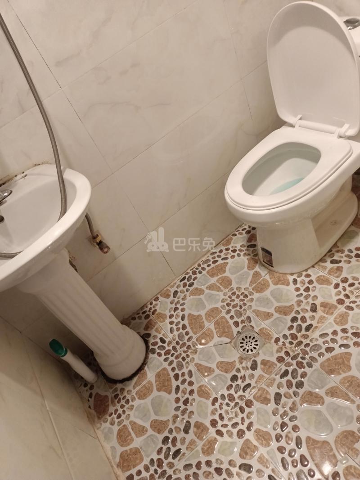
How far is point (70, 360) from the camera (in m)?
1.286
